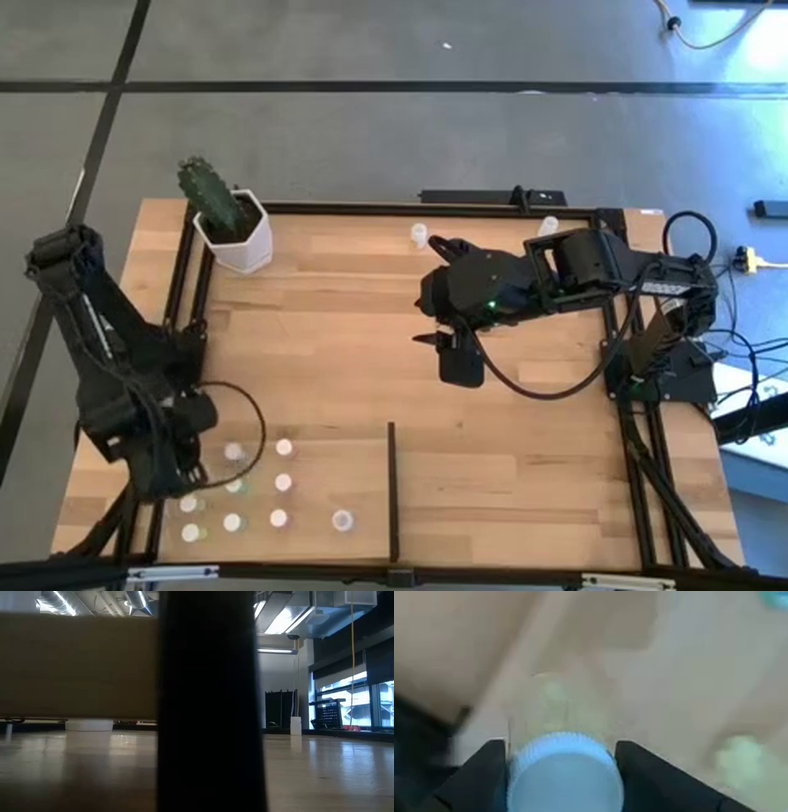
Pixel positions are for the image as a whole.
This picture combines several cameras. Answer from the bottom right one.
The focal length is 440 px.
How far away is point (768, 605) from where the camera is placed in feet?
0.598

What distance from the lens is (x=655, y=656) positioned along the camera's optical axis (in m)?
0.184

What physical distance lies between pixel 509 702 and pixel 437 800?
116mm

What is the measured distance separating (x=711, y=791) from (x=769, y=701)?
0.130 m

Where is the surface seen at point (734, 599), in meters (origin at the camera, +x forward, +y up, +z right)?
(0.180, 0.040, 0.055)

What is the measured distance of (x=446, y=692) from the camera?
8.72 inches

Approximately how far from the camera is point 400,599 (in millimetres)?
201

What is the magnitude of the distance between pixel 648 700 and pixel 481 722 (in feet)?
0.234

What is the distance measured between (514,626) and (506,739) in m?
0.060

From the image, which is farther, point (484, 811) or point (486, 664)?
point (486, 664)

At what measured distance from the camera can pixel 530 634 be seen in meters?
0.173

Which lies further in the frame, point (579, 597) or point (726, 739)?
point (726, 739)

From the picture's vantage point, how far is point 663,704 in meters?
0.193

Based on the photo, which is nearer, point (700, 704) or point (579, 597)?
point (579, 597)

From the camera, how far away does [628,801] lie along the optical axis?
0.094 m

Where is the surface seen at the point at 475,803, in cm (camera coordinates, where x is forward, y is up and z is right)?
(7.0, -1.6, -1.9)

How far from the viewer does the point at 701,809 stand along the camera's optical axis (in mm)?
73
